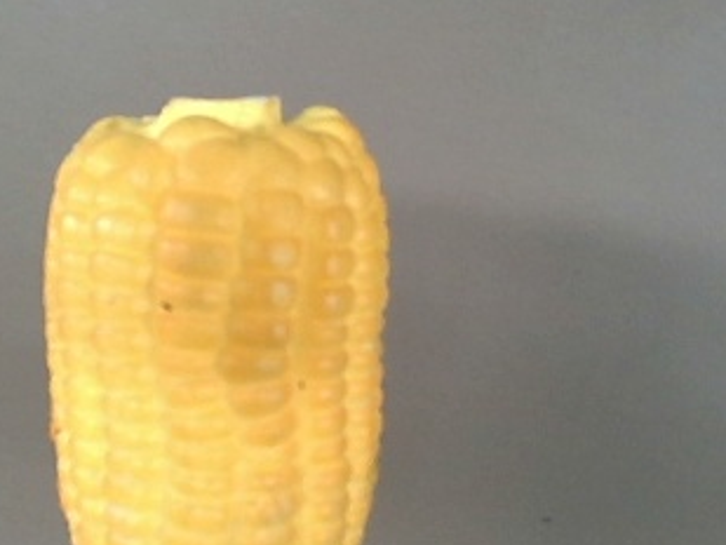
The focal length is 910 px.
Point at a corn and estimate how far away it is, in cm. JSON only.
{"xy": [219, 229], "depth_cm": 10.9}
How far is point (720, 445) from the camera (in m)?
0.444
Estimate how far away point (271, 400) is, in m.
0.115
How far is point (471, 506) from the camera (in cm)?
45.2
